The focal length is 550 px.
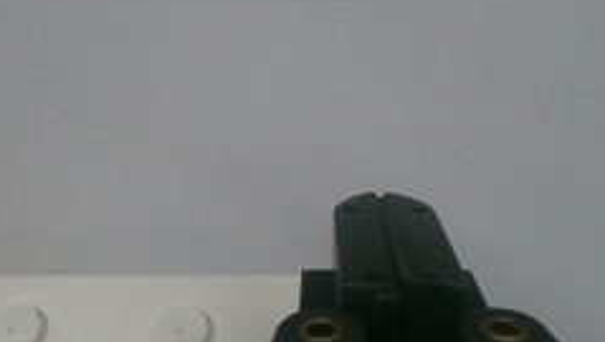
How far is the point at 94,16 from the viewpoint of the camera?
0.27 metres

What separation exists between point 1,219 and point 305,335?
0.549 feet

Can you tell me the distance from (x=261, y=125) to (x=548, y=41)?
5.32 inches

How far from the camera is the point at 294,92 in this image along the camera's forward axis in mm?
232

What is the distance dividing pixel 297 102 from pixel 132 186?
0.239ft

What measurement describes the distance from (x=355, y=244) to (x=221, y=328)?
0.210 feet

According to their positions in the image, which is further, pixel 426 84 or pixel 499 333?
pixel 426 84

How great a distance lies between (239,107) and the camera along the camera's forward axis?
228mm

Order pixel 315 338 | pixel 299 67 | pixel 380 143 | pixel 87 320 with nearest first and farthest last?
pixel 315 338, pixel 87 320, pixel 380 143, pixel 299 67

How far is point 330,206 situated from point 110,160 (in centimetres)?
8.6

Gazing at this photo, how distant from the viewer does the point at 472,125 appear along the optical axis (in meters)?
0.22

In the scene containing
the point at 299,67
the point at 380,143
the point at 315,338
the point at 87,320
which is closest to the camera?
the point at 315,338

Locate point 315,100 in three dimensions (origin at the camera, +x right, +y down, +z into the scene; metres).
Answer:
(0.006, -0.029, 0.229)

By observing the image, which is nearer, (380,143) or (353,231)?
(353,231)

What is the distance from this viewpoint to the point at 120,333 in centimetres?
13.5

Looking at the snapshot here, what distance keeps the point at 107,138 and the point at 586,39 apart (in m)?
0.21

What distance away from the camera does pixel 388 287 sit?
74mm

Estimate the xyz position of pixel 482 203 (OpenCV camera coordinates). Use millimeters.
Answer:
(64, 12, 193)

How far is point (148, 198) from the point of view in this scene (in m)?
0.20

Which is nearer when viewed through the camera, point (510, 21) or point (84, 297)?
point (84, 297)

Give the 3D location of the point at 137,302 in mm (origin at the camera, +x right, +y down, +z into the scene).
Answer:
(-42, 34, 140)

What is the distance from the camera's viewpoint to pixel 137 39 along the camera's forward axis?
0.26 metres

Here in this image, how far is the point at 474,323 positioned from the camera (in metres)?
0.07
